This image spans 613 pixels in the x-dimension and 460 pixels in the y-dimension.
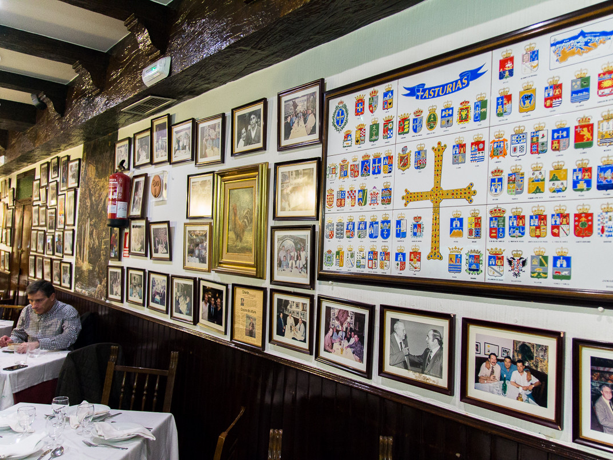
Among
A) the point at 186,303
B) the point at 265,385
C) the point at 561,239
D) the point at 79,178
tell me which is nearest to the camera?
the point at 561,239

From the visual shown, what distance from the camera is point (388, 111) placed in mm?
2077

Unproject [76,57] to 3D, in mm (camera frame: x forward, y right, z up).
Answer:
(4059, -2172, 1625)

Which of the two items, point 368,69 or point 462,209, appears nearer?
point 462,209

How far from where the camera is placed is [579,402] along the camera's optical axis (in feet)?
4.68

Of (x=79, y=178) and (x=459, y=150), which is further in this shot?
(x=79, y=178)

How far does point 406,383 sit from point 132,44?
11.5 feet

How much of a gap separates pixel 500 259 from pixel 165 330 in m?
3.00

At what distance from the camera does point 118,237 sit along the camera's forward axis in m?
4.60

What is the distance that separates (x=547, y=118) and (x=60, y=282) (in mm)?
6391

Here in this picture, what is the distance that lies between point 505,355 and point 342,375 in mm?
896

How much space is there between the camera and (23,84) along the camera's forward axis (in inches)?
194

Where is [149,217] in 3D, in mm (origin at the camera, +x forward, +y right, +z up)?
(4108, -1511, 124)

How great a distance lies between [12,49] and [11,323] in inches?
127

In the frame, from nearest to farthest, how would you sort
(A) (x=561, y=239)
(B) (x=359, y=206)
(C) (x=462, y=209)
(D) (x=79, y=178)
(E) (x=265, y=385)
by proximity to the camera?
(A) (x=561, y=239)
(C) (x=462, y=209)
(B) (x=359, y=206)
(E) (x=265, y=385)
(D) (x=79, y=178)

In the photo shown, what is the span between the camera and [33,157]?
6.90 meters

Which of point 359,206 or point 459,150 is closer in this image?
point 459,150

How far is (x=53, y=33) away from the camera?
3831mm

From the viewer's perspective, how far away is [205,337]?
3272 millimetres

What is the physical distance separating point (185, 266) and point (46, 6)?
2.29m

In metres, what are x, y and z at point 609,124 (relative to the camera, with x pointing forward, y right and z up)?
(1.40, 1.03, 0.36)

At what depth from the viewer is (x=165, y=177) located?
3.86m

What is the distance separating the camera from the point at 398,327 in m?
1.99
